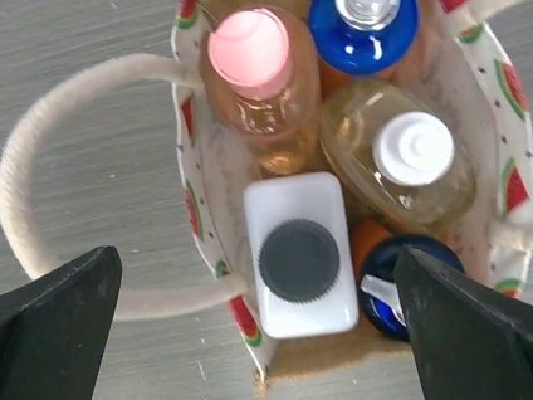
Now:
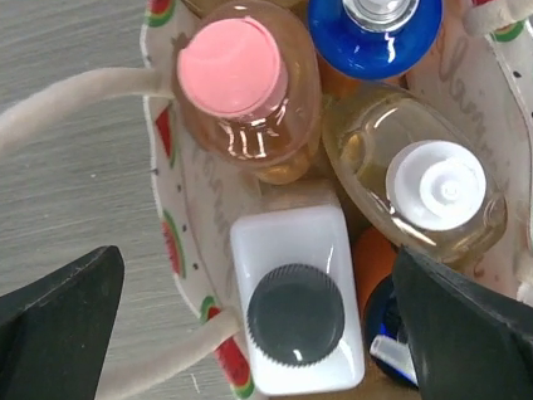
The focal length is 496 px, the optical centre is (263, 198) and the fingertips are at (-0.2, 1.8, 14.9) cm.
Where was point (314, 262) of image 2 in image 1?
[315, 217]
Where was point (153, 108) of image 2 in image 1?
[179, 96]
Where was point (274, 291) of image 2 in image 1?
[281, 239]
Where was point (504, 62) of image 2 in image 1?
[471, 60]
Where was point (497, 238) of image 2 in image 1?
[469, 205]
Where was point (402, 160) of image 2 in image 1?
[386, 128]
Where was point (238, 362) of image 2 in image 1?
[247, 319]
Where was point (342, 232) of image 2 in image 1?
[338, 196]
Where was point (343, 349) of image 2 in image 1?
[339, 292]
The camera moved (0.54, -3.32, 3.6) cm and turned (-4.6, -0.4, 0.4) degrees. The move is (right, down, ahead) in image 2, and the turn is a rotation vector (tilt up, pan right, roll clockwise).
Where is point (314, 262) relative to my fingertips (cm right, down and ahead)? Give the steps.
In image 1: (315, 217)
Lens distortion: small
Corrected for the turn = (315, 217) rotated by (4.6, 0.4, -0.4) degrees = (319, 177)
Parallax in y = 177 - 262 = -85 px
Pixels from centre = 177 - 198 = -21 px
Depth = (focal length * move down - pixels from centre * move ahead) / parallax = (496 * (-3.32) - (-21) * 3.6) / (-85) = (-1646.72 - (-75.6)) / (-85) = -1571.12 / (-85) = 18.5 cm
Right of the camera = (x - centre x) * depth / focal length = (314 - 263) * 18.5 / 496 = 1.9 cm
Down from the camera = (y - centre y) * depth / focal length = (262 - 198) * 18.5 / 496 = 2.4 cm
From the fingertips = (right, down, depth) - fingertips = (1.9, 2.4, 18.5) - (-0.2, 1.8, 14.9) = (2.1, 0.6, 3.6) cm
Would the fingertips close on that exact spot? no
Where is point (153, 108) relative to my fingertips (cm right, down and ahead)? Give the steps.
In image 1: (179, 96)
Lens distortion: small
Corrected for the turn = (179, 96) rotated by (4.6, 0.4, -0.4) degrees = (180, 54)
Parallax in y = 54 - 108 = -54 px
Pixels from centre = 54 - 198 = -144 px
Depth = (focal length * move down - pixels from centre * move ahead) / parallax = (496 * (-3.32) - (-144) * 3.6) / (-54) = (-1646.72 - (-518.4)) / (-54) = -1128.32 / (-54) = 20.9 cm
Right of the camera = (x - centre x) * depth / focal length = (153 - 263) * 20.9 / 496 = -4.6 cm
Down from the camera = (y - centre y) * depth / focal length = (108 - 198) * 20.9 / 496 = -3.8 cm
From the fingertips = (right, down, depth) - fingertips = (-4.6, -3.8, 20.9) - (-0.2, 1.8, 14.9) = (-4.4, -5.6, 6.0) cm
Would the fingertips close on that exact spot? no
